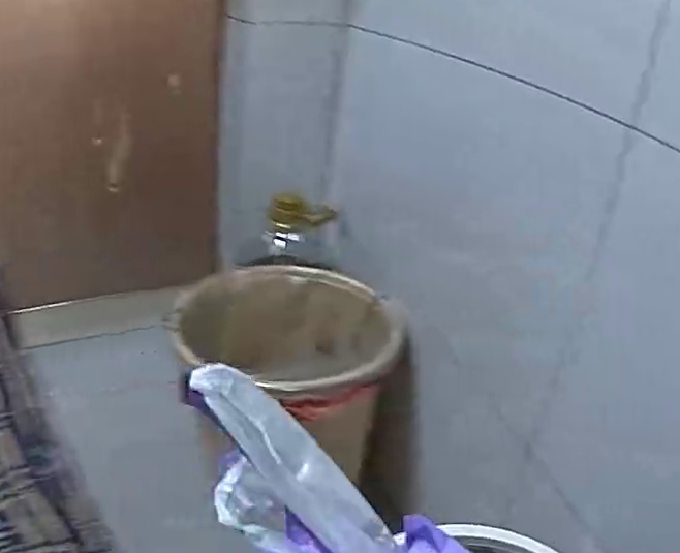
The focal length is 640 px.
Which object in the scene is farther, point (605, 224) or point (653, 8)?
point (605, 224)

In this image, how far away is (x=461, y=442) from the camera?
658 mm

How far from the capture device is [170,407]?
3.323 feet

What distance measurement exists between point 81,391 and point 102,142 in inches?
16.94

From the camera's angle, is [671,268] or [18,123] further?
[18,123]

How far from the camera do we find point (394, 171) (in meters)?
0.776

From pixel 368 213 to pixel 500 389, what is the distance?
1.178 ft

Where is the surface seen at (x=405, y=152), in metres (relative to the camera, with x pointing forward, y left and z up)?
(0.745, -0.074, 0.149)

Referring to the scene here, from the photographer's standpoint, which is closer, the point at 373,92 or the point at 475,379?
the point at 475,379

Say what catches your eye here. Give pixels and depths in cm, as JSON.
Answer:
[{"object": "beige bin", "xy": [294, 333], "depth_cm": 87.8}, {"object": "bottle", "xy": [299, 219], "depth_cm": 90.3}]

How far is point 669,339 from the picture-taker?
379 millimetres

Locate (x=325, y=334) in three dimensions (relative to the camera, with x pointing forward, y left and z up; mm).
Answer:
(873, 20, -79)

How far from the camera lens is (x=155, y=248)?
1160mm

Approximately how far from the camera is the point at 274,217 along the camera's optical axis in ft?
2.997

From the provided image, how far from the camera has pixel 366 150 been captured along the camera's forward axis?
0.852m

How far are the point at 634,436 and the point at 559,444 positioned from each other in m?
0.095

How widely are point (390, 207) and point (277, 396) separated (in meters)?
0.295

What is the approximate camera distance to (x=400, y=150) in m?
0.758
